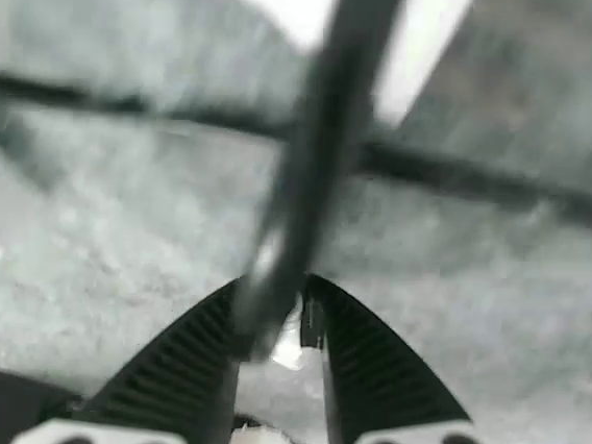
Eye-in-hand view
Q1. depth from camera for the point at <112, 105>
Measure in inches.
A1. 3.5 inches

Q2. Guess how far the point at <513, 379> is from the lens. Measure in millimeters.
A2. 151 millimeters

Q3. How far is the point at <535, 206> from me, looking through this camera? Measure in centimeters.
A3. 9.0 centimeters

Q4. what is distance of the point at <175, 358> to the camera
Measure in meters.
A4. 0.095 meters

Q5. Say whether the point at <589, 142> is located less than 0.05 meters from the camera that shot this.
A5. Nope

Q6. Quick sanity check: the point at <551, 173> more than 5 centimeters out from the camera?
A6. Yep

